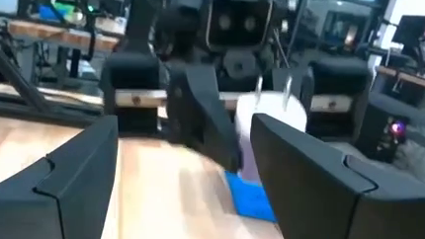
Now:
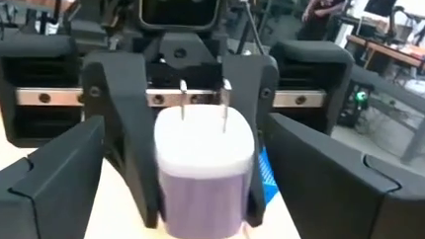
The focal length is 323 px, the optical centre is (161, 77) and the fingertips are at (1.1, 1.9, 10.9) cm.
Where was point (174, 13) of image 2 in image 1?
[233, 37]
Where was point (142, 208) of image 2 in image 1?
[227, 162]
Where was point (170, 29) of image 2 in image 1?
[230, 49]
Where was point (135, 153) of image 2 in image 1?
[217, 129]
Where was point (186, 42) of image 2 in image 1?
[242, 59]
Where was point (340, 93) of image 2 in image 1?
[363, 99]
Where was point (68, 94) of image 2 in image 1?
[152, 98]
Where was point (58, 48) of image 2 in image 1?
[147, 63]
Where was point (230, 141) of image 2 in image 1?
[290, 117]
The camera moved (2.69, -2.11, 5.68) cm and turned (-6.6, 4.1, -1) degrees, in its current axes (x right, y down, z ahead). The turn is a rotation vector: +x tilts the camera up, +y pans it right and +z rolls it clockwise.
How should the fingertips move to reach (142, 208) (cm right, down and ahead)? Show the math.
Same point in image 1: (227, 162)
Lens distortion: small
Corrected for the turn = (227, 162) rotated by (6.6, -4.1, 1) degrees = (201, 123)
Disparity in y = 123 - 208 = -85 px
Pixels from centre = 123 - 77 = 46 px
Depth = (focal length * move down - pixels from centre * move ahead) / disparity = (323 * (-2.11) - 46 * 5.68) / (-85) = (-681.53 - 261.28) / (-85) = -942.81 / (-85) = 11.1 cm
Right of the camera = (x - centre x) * depth / focal length = (142 - 161) * 11.1 / 323 = -0.7 cm
Down from the camera = (y - centre y) * depth / focal length = (208 - 77) * 11.1 / 323 = 4.5 cm
From the fingertips = (right, down, depth) - fingertips = (-0.7, 4.5, 11.1) - (1.1, 1.9, 10.9) = (-1.8, 2.6, 0.2) cm
Between the fingers? no
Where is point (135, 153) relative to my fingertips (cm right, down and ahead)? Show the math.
Same point in image 1: (217, 129)
Lens distortion: small
Corrected for the turn = (217, 129) rotated by (6.6, -4.1, 1) degrees = (192, 92)
Disparity in y = 92 - 153 = -61 px
Pixels from centre = 92 - 77 = 15 px
Depth = (focal length * move down - pixels from centre * move ahead) / disparity = (323 * (-2.11) - 15 * 5.68) / (-61) = (-681.53 - 85.2) / (-61) = -766.73 / (-61) = 12.6 cm
Right of the camera = (x - centre x) * depth / focal length = (135 - 161) * 12.6 / 323 = -1.0 cm
Down from the camera = (y - centre y) * depth / focal length = (153 - 77) * 12.6 / 323 = 3.0 cm
From the fingertips = (right, down, depth) - fingertips = (-1.0, 3.0, 12.6) - (1.1, 1.9, 10.9) = (-2.1, 1.1, 1.7) cm
Between the fingers? maybe
